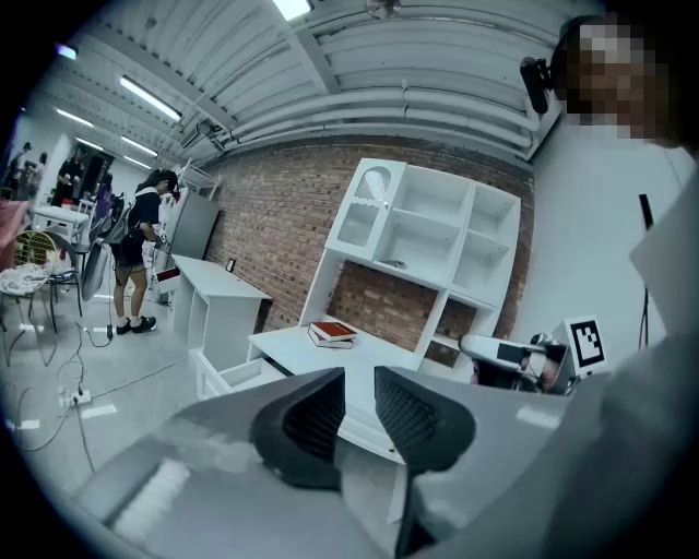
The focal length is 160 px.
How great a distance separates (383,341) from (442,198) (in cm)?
102.7

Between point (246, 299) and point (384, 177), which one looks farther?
point (246, 299)

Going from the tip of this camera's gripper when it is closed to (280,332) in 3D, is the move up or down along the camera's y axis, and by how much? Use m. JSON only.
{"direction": "down", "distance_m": 0.206}

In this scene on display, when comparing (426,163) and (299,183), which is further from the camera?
(299,183)

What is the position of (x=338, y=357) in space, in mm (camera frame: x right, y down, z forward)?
(-80, 371, 765)

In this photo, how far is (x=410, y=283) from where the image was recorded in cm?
106.9

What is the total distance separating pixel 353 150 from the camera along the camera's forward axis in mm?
1312

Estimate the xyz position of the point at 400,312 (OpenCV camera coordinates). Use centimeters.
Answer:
(30.7, 20.6, 107.2)

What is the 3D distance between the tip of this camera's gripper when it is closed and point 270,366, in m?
0.756

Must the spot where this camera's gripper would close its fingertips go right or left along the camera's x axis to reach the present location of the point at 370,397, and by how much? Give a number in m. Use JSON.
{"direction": "right", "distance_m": 0.052}

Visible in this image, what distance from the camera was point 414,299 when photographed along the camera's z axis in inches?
41.39

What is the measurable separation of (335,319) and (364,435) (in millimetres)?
758

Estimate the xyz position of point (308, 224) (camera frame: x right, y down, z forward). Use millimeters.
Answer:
(-398, -504, 1361)

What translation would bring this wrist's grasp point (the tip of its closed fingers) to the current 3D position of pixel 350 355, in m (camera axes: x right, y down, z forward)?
(-0.031, 0.333, 0.716)

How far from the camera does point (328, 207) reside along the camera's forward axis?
131.8 centimetres

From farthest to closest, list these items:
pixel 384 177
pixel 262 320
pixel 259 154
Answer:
pixel 259 154 → pixel 262 320 → pixel 384 177

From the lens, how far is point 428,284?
840mm

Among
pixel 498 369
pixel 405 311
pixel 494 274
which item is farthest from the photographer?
pixel 405 311

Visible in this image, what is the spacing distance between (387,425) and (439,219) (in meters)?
0.901

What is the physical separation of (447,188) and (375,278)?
2.489 feet

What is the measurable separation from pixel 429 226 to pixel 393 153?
872 mm

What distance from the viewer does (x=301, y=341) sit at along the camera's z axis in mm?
789

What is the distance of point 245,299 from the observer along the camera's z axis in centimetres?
113.3

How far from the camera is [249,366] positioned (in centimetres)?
61.1

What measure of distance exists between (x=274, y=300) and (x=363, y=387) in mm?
1128

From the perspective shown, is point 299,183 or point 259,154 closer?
point 299,183

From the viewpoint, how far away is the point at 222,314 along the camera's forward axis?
3.220 ft
